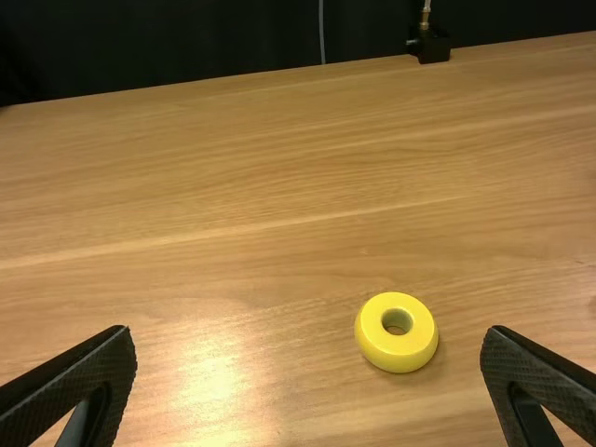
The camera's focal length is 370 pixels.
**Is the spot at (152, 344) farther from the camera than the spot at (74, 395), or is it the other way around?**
spot at (152, 344)

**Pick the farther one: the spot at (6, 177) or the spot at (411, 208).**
spot at (6, 177)

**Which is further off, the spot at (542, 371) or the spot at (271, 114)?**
spot at (271, 114)

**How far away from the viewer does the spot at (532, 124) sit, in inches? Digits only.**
15.7

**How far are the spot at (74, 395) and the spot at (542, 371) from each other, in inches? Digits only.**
3.2

